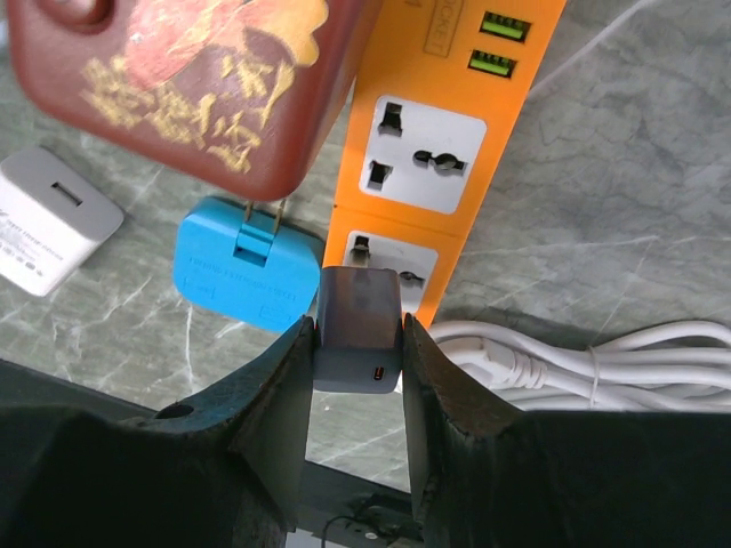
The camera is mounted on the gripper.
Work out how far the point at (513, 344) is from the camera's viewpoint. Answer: Around 0.210 m.
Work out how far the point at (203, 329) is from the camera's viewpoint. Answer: Around 0.254 m.
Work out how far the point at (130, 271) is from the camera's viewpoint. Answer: Around 0.232 m.
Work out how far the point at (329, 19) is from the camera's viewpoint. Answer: Around 0.069 m.
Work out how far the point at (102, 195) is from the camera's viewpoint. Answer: Around 0.201 m.
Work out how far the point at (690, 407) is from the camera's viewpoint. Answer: Around 0.202 m.
